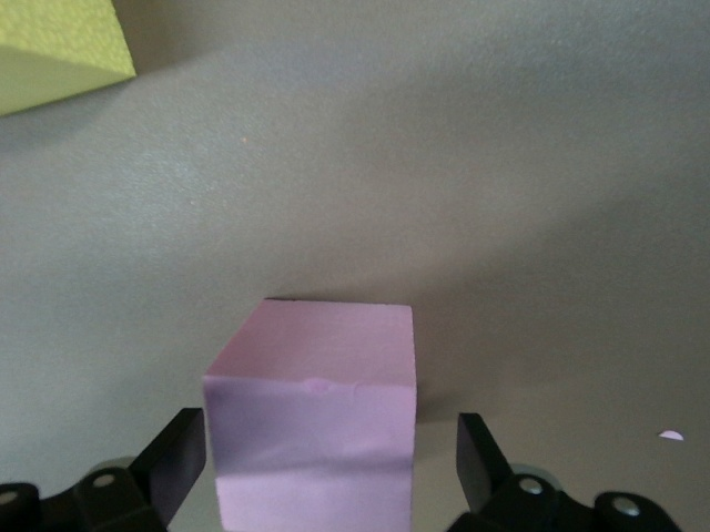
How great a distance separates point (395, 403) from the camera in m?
0.120

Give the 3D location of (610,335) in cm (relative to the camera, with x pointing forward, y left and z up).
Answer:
(17.3, -10.2, -2.6)

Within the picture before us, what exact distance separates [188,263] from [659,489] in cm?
23.2

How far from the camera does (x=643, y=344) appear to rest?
173mm

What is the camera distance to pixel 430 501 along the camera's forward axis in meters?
0.206

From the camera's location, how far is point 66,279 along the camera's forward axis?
0.183m

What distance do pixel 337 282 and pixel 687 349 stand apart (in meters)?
0.144

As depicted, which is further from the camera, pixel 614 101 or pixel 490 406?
pixel 490 406

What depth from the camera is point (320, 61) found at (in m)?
0.150

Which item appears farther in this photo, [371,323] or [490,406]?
[490,406]

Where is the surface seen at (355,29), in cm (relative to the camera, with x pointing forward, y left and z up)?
(14.6, 0.1, 8.3)

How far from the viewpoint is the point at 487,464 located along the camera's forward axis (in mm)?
117

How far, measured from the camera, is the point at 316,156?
0.160 meters

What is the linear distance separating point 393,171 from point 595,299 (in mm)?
95

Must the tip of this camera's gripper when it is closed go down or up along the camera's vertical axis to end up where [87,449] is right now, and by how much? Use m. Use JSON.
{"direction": "down", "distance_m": 0.026}

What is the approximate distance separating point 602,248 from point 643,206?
0.80 inches

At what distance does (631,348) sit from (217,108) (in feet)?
0.616

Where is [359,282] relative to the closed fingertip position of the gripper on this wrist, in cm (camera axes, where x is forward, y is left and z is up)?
(1.0, -1.1, 5.8)

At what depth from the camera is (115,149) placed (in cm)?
16.4

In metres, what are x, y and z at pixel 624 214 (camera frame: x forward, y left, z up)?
(0.158, -0.098, 0.021)

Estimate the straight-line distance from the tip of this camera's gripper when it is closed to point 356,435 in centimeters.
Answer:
4.5

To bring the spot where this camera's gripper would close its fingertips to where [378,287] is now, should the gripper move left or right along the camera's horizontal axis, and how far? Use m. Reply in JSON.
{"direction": "right", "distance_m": 0.019}

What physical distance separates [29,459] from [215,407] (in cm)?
16.5

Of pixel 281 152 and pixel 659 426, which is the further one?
pixel 659 426

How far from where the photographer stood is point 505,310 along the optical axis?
17.3cm
